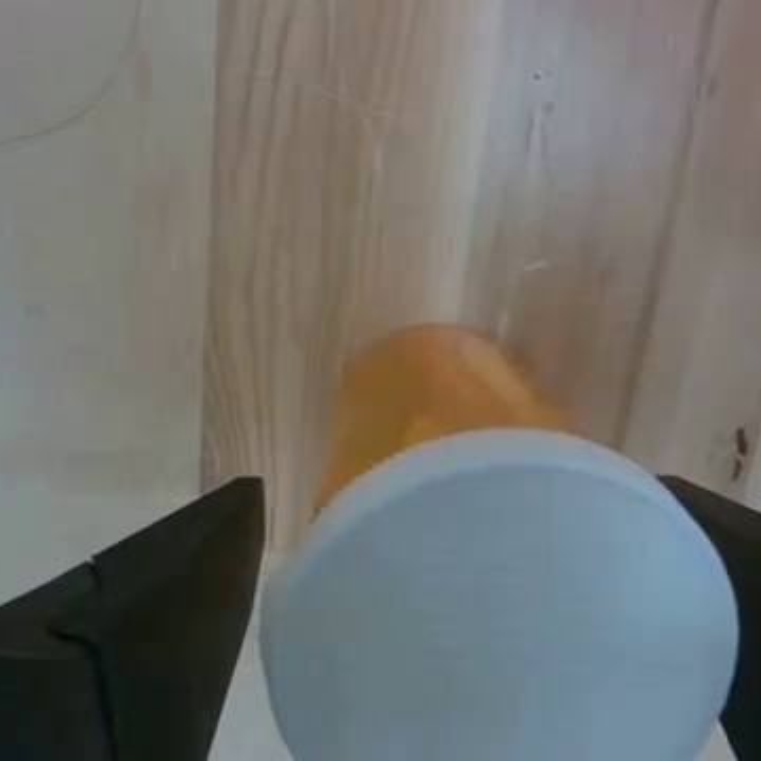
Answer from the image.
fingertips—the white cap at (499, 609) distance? The fingertips are 49 millimetres from the white cap at (499, 609).
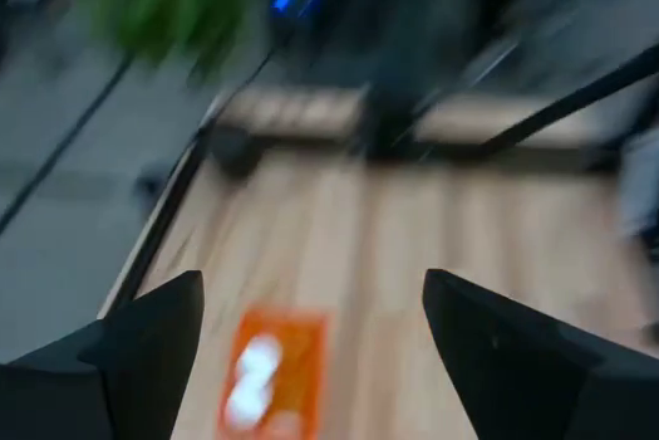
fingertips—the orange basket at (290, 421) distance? The fingertips are 432 millimetres from the orange basket at (290, 421).
